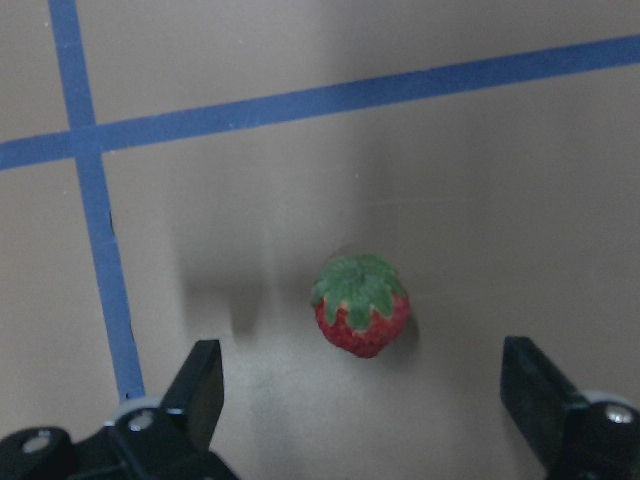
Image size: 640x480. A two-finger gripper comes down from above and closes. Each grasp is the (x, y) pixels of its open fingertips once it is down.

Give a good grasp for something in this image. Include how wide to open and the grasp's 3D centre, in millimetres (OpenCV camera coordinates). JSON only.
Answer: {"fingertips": [[284, 310], [432, 277]], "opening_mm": 52, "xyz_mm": [10, 19, 161]}

